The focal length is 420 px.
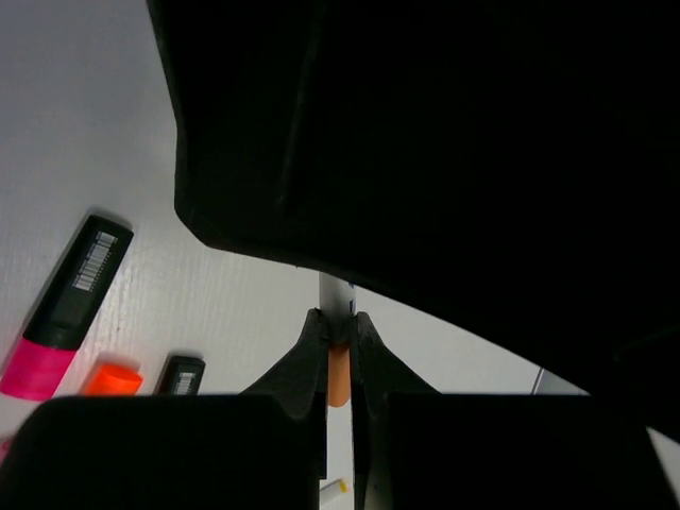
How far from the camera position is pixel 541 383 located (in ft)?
1.828

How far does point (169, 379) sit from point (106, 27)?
0.202 meters

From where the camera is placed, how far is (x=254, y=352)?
0.305 metres

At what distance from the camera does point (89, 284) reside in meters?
0.223

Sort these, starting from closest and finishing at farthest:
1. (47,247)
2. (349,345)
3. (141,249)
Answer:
(349,345)
(47,247)
(141,249)

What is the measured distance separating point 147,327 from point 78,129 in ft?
0.393

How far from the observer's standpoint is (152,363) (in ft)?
0.878

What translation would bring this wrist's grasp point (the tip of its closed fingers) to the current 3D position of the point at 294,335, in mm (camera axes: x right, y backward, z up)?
(-38, -171, -36)

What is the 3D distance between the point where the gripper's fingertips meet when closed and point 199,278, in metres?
0.151

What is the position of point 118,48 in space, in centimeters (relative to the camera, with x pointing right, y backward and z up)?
(-11.7, -21.0, 10.8)

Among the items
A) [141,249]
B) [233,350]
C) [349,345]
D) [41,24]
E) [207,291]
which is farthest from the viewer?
[233,350]

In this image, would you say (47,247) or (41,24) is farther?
(47,247)

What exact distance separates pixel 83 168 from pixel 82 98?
0.115 ft

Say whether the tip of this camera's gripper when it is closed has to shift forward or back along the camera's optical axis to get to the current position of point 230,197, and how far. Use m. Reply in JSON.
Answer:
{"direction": "back", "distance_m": 0.072}

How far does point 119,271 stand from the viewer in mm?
241

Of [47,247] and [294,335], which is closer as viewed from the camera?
[47,247]

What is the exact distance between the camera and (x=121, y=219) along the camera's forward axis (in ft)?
0.766

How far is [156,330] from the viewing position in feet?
0.861

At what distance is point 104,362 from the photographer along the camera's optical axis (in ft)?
0.823

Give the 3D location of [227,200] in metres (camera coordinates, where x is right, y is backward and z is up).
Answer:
(-0.022, -0.078, 0.011)

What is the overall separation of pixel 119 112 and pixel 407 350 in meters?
0.298

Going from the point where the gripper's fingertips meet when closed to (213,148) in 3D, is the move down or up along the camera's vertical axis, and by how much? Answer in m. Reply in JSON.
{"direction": "up", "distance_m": 0.041}

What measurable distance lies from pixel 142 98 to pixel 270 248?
7.63 inches

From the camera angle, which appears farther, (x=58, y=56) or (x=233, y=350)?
(x=233, y=350)

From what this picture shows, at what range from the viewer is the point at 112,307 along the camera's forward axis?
0.244 m

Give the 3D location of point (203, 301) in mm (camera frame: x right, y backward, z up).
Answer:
(-94, -273, -27)

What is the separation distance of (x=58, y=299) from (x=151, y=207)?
68 mm
